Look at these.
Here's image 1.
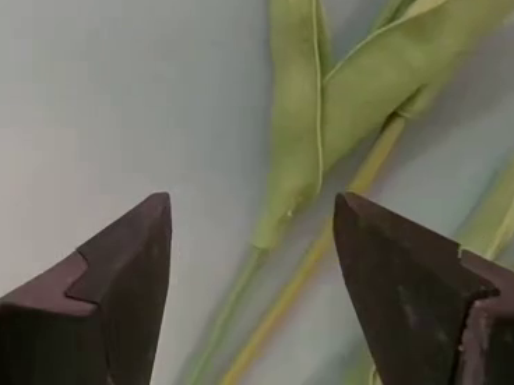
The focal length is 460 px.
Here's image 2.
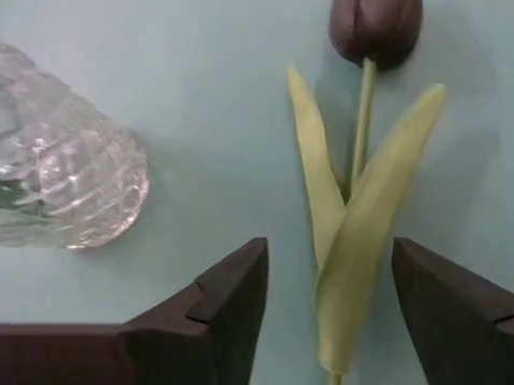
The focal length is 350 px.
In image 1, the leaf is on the right.
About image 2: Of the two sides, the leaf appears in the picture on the right.
